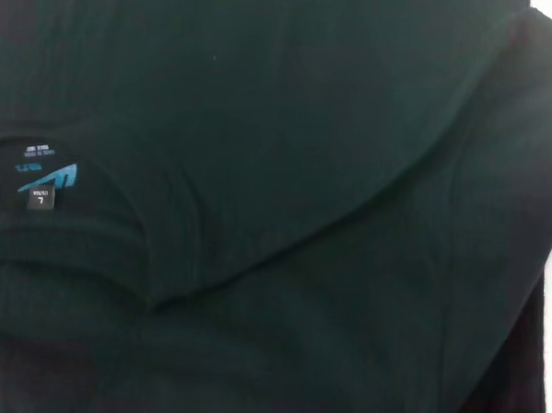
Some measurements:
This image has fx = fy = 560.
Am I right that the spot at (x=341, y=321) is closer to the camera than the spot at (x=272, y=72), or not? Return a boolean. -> True
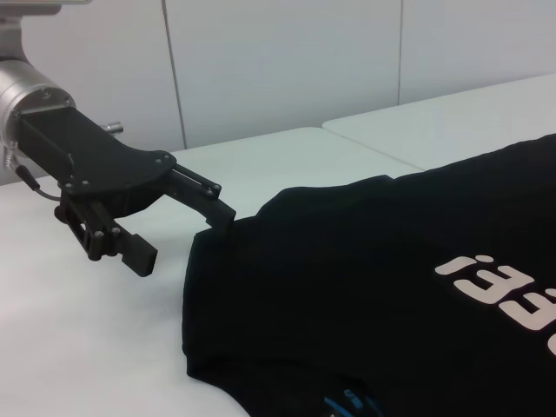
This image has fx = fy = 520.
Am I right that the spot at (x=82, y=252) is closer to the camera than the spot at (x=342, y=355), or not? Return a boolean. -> False
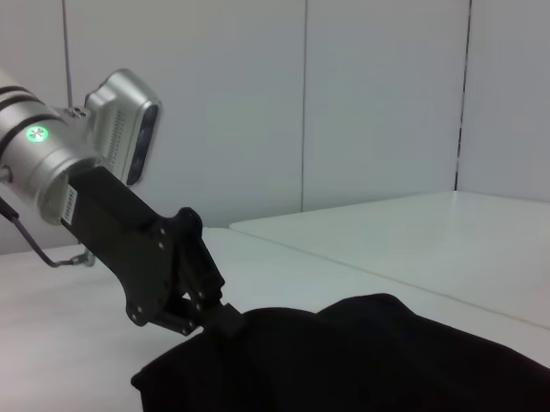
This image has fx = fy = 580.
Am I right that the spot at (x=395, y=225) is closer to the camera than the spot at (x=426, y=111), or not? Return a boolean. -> True
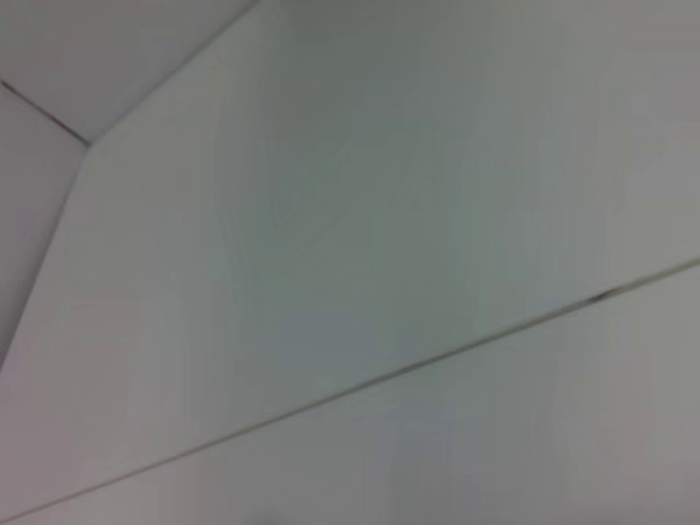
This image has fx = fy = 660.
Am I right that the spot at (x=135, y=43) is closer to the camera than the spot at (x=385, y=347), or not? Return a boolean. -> False
